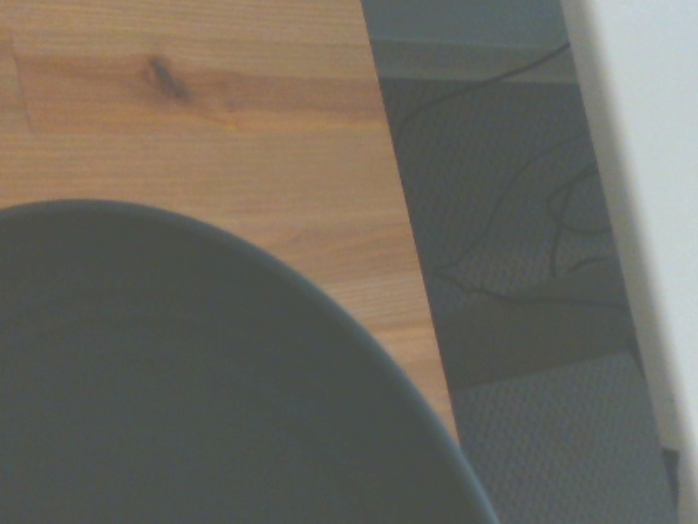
**how far apart the surface at (542, 435) and the surface at (430, 87)**
roughly 0.58 m

**checking depth order, the surface at (538, 186) or the surface at (685, 146) nearer the camera?**
the surface at (685, 146)

**The surface at (634, 349) nearer to the lens than the surface at (567, 213)? Write 1 for yes and 0 for no.**
1

**Compute the norm of the vector from the surface at (634, 349) to the surface at (285, 42).**
roughly 0.36 m

**the surface at (430, 87) further than 1 m from cam
Write 1 for yes and 0 for no.**
1

**Of the surface at (542, 435) and the surface at (285, 42), which sits deeper in the scene?**
the surface at (542, 435)

**How distant is the surface at (567, 213) from the surface at (538, 186)?**
roughly 0.07 m

